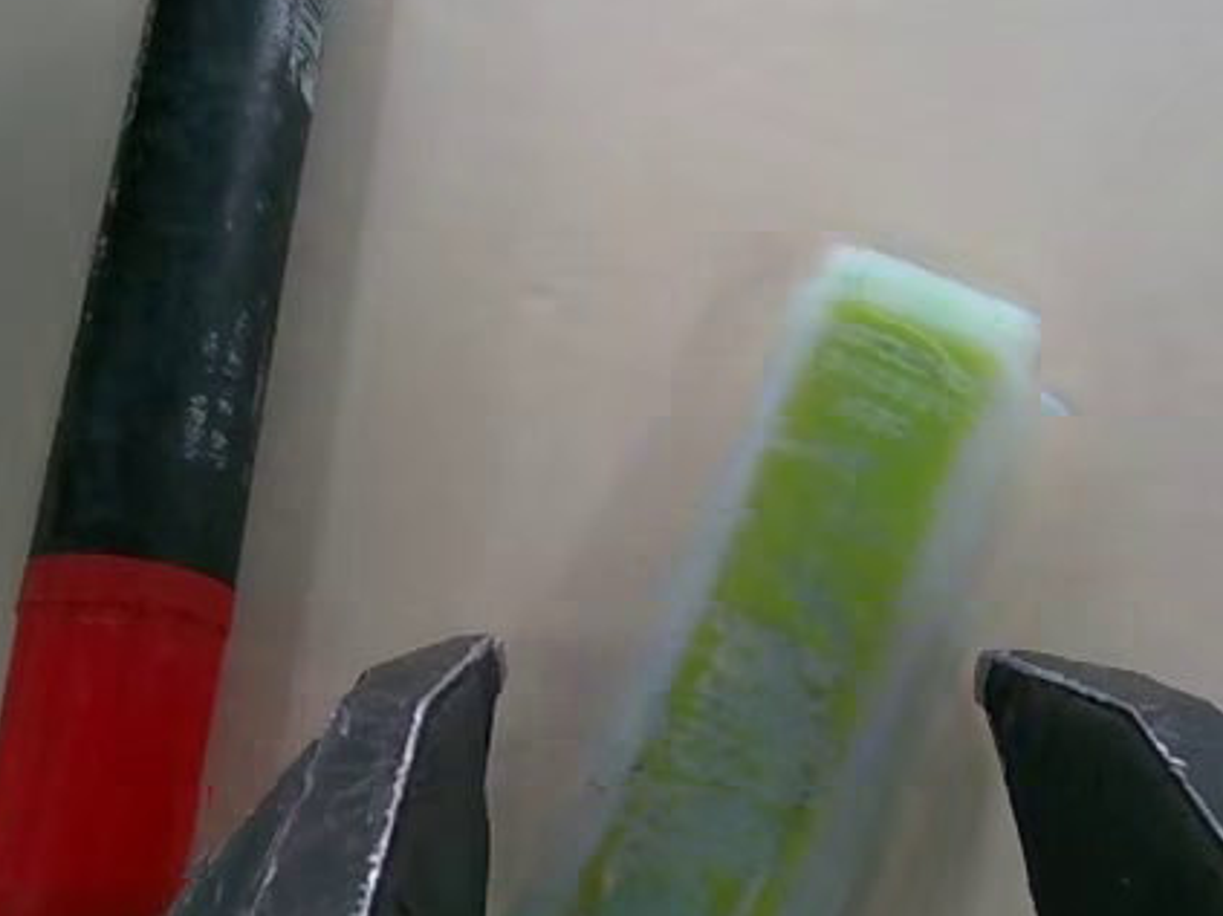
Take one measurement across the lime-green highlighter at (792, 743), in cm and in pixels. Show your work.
True span ≈ 2.4 cm
Opposite edges: (634, 680), (892, 783)
Apparent span = √((892 − 634)² + (783 − 680)²) = 278 px
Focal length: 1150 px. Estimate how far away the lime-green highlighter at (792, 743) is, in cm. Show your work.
Depth = focal length × true span / apparent span = 1150 × 2.4 / 278 = 9.9 cm
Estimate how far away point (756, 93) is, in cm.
13.3
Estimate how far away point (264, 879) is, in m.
0.06
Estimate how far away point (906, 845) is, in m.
0.10
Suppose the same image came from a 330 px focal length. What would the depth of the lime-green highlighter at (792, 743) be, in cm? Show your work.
Depth = focal length × true span / apparent span = 330 × 2.4 / 278 = 2.8 cm
